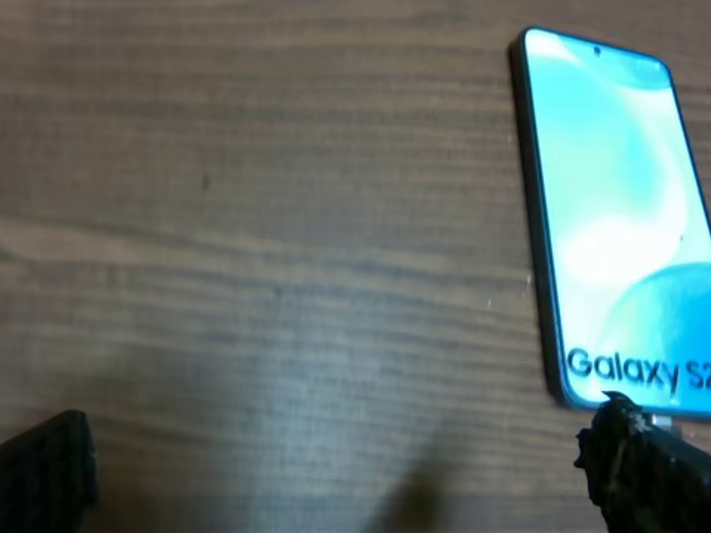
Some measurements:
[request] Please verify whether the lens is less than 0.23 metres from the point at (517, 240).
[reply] yes
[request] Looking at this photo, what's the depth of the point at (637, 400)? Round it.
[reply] 0.16 metres
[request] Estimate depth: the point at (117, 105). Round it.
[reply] 0.15 metres
